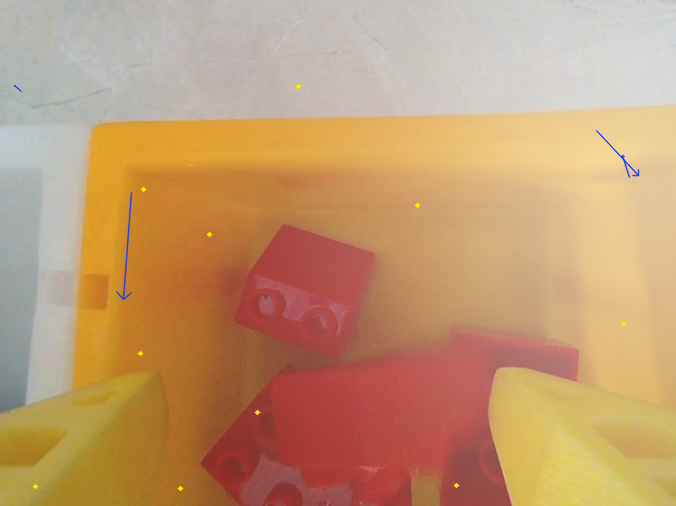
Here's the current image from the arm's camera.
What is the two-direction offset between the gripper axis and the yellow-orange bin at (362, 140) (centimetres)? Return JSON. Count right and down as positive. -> {"right_cm": 0.7, "down_cm": -4.5}
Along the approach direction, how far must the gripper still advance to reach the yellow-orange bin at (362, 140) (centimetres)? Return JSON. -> {"estimate_cm": 2.1}
